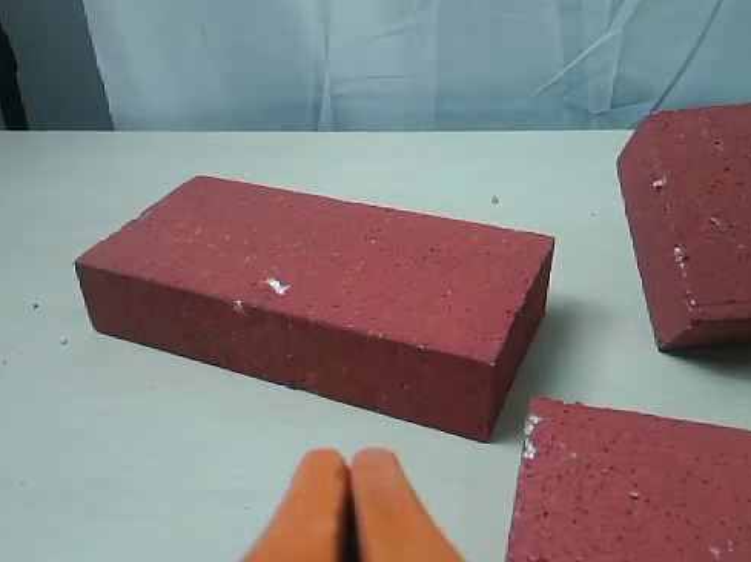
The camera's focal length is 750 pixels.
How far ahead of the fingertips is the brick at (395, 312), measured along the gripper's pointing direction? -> 9.4 in
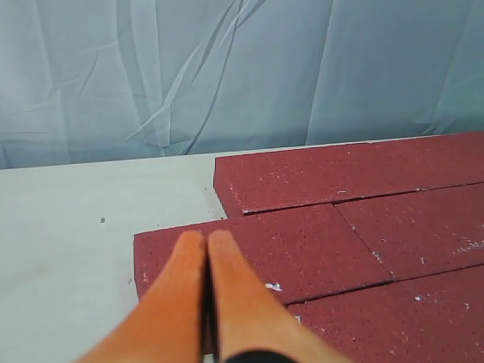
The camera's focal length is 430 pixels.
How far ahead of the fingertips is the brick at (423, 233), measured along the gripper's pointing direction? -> 12.4 in
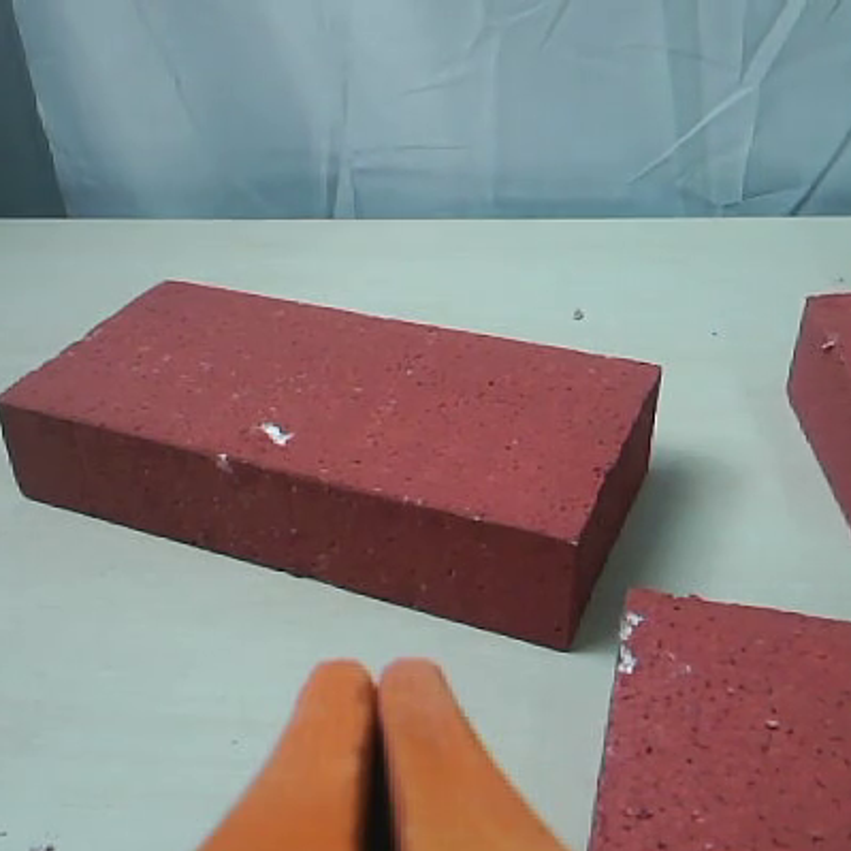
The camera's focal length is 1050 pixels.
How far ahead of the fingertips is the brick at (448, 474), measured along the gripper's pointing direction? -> 9.3 in
